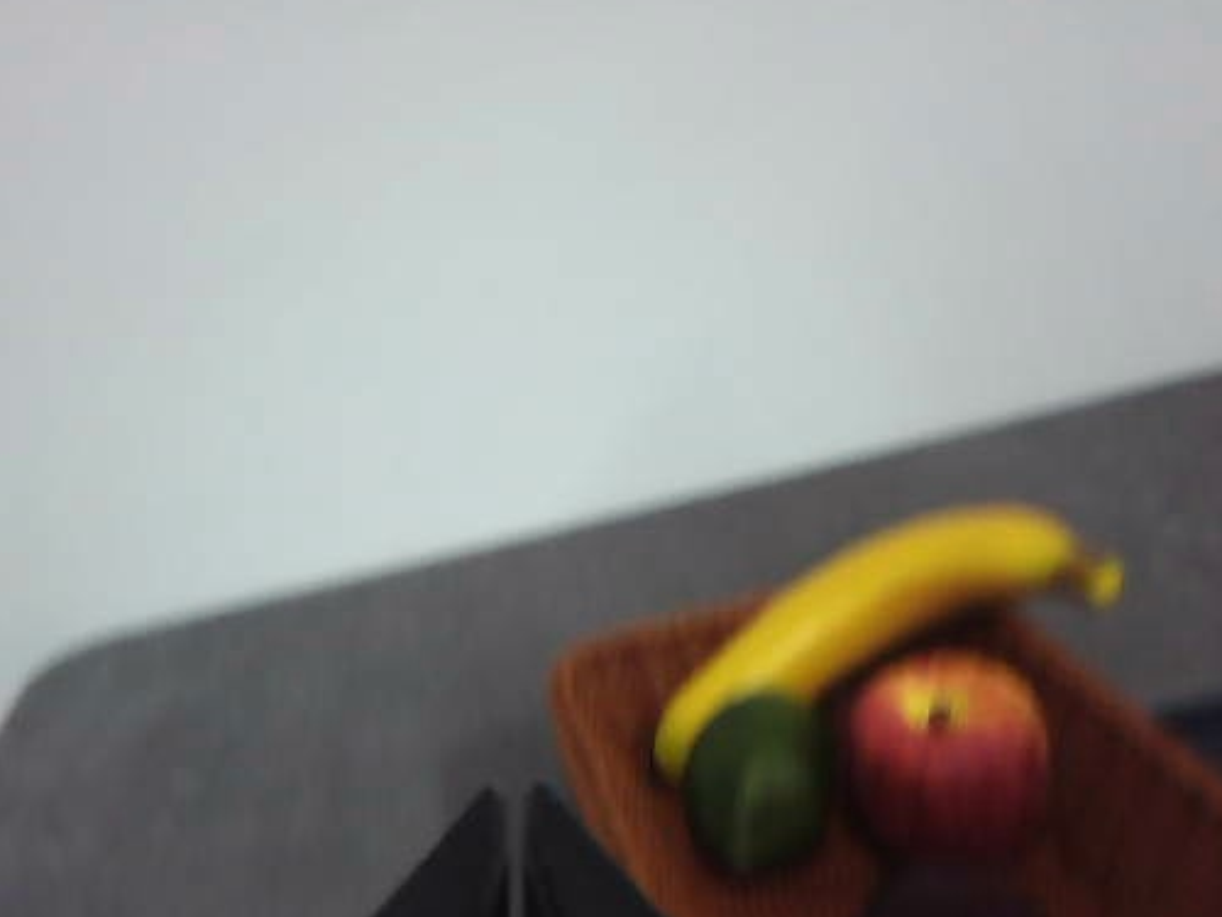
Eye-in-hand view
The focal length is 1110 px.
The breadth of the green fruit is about 5.4 cm.
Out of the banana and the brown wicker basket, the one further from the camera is the banana.
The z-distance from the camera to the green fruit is 40.1 cm.
